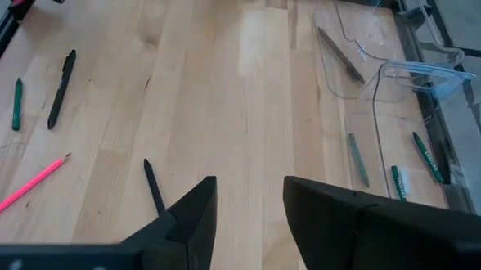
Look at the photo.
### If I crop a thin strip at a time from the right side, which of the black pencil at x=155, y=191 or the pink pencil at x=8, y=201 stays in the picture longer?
the pink pencil

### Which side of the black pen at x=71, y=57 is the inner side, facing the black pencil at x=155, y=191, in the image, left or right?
right

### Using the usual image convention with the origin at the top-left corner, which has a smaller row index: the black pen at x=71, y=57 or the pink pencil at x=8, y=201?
the black pen

